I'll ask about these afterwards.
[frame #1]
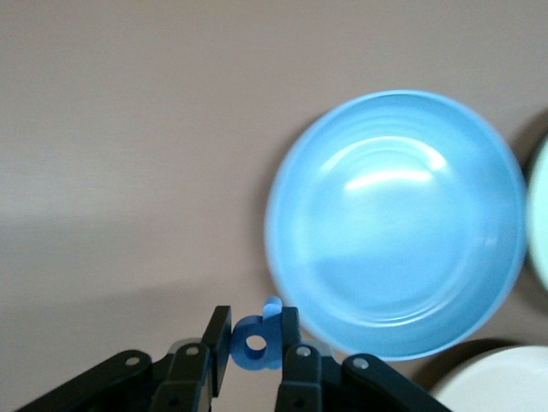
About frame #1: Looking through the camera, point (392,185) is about 25.9 cm away.
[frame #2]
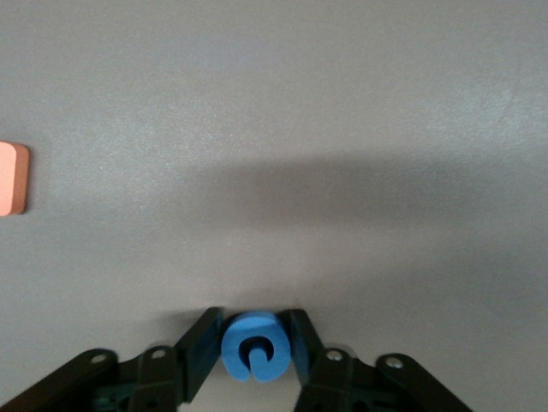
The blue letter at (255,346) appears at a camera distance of 14.6 cm.
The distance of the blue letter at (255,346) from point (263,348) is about 0.4 cm.
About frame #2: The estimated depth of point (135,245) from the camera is 14.9 cm.
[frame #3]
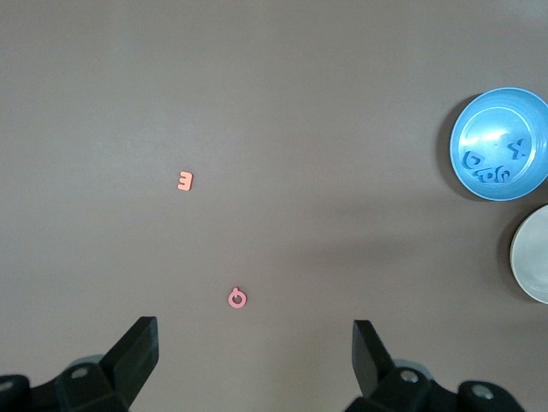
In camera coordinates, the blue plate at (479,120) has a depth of 59.8 cm.
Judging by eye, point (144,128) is 58.9 cm from the camera.
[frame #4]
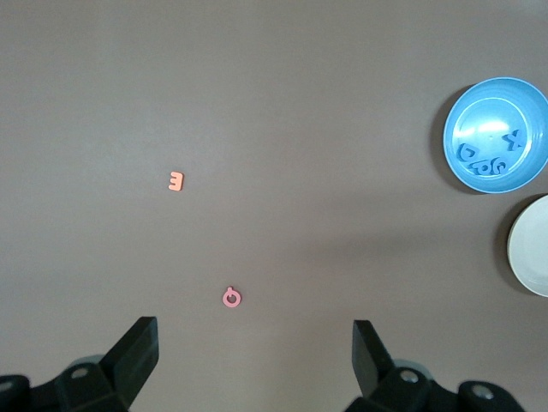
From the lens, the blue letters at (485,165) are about 59.7 cm away.
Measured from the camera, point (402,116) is 59.1 cm away.
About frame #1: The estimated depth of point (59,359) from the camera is 24.4 cm.
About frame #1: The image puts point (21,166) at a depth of 23.3 cm.
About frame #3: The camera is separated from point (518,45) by 59.2 cm.
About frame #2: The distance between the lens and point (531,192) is 14.6 cm.
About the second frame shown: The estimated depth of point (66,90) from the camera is 14.2 cm.
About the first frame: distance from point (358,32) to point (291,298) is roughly 21.0 cm
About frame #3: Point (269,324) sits 63.4 cm from the camera.
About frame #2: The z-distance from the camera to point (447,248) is 14.9 cm.
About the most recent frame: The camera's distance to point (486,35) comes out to 57.7 cm.
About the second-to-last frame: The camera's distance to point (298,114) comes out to 59.4 cm.
